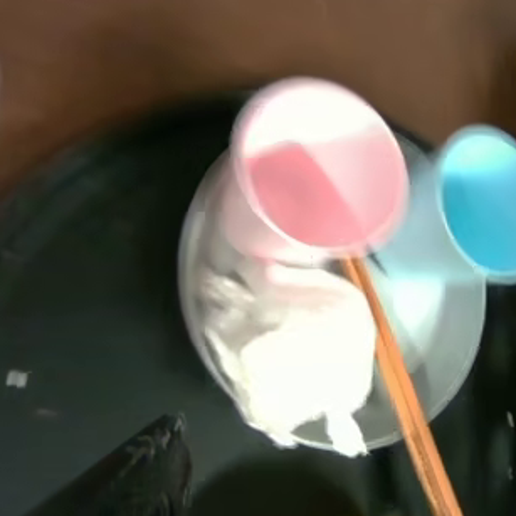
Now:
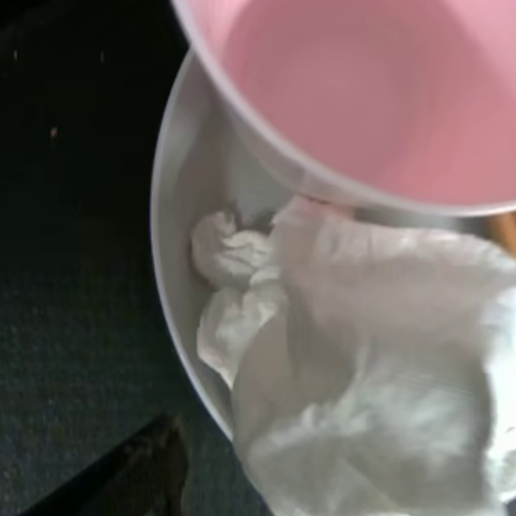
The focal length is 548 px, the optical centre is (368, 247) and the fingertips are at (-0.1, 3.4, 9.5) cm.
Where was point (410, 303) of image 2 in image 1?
[306, 303]
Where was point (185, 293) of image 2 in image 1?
[196, 307]
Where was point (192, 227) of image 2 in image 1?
[197, 276]
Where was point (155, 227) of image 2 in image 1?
[184, 274]
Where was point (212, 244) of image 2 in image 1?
[207, 285]
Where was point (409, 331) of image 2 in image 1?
[310, 311]
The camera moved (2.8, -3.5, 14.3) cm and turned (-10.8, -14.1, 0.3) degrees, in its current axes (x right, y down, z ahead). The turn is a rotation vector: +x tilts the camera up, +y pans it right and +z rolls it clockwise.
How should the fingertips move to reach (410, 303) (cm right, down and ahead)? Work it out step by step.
Same point in image 1: (306, 303)
Lens distortion: small
With the camera's turn undone = (306, 303) rotated by (10.8, 14.1, -0.3) degrees = (442, 199)
Parallax in y = 199 - 303 = -104 px
Pixels from centre = 199 - 247 = -48 px
Depth = (focal length * move down - pixels from centre * move ahead) / parallax = (548 * (-3.5) - (-48) * 14.3) / (-104) = (-1918 - (-686.4)) / (-104) = -1231.6 / (-104) = 11.8 cm
Right of the camera = (x - centre x) * depth / focal length = (410 - 368) * 11.8 / 548 = 0.9 cm
Down from the camera = (y - centre y) * depth / focal length = (303 - 247) * 11.8 / 548 = 1.2 cm
Offset = (right, down, depth) - fingertips = (0.9, 1.2, 11.8) - (-0.1, 3.4, 9.5) = (1.0, -2.2, 2.3) cm
Would the fingertips close on that exact spot? no
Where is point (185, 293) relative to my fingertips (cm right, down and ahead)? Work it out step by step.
Same point in image 1: (196, 307)
Lens distortion: small
With the camera's turn undone = (196, 307) rotated by (10.8, 14.1, -0.3) degrees = (337, 203)
Parallax in x = 337 - 185 = 152 px
Pixels from centre = 337 - 368 = -31 px
Depth = (focal length * move right - pixels from centre * move ahead) / parallax = (548 * 2.8 - (-31) * 14.3) / 152 = (1534.4 - (-443.3)) / 152 = 1977.7 / 152 = 13.0 cm
Right of the camera = (x - centre x) * depth / focal length = (185 - 368) * 13.0 / 548 = -4.3 cm
Down from the camera = (y - centre y) * depth / focal length = (293 - 247) * 13.0 / 548 = 1.1 cm
Offset = (right, down, depth) - fingertips = (-4.3, 1.1, 13.0) - (-0.1, 3.4, 9.5) = (-4.2, -2.3, 3.5) cm
Would the fingertips close on that exact spot? no
